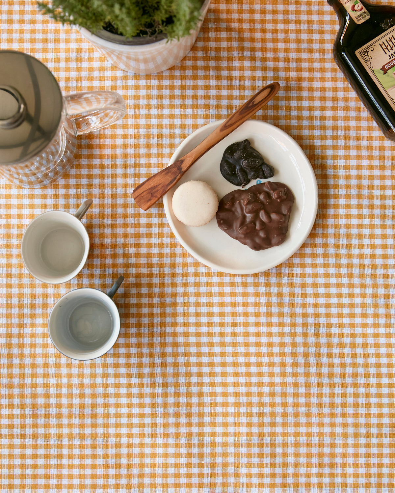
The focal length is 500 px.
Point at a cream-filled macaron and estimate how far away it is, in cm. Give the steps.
Position in the image: (194, 203)
Endpoints: (171, 207), (218, 199)
Apparent size = √((218 − 171)² + (207 − 199)²) = 48 px
Real size ≈ 4.6 cm
Distance = focal length × real size ÷ apparent size = 500 × 4.6 ÷ 48 = 47.9 cm
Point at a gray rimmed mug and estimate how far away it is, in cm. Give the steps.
Position in the image: (56, 245)
Endpoints: (37, 278), (88, 199)
Apparent size = √((88 − 37)² + (278 − 199)²) = 94 px
Real size ≈ 9.4 cm
Distance = focal length × real size ÷ apparent size = 500 × 9.4 ÷ 94 = 50.0 cm
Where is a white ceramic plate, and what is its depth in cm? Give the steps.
Position in the image: (210, 173)
Endpoints: (212, 267), (281, 130)
Apparent size = √((281 − 212)² + (267 − 130)²) = 153 px
Real size ≈ 15.7 cm
Distance = focal length × real size ÷ apparent size = 500 × 15.7 ÷ 153 = 51.3 cm
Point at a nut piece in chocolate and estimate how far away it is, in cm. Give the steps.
Position in the image: (257, 215)
Endpoints: (218, 224), (292, 204)
Apparent size = √((292 − 218)² + (224 − 204)²) = 77 px
Real size ≈ 7.8 cm
Distance = focal length × real size ÷ apparent size = 500 × 7.8 ÷ 77 = 50.6 cm
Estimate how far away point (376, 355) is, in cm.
52.6
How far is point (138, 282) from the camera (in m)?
0.53
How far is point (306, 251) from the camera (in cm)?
52.6
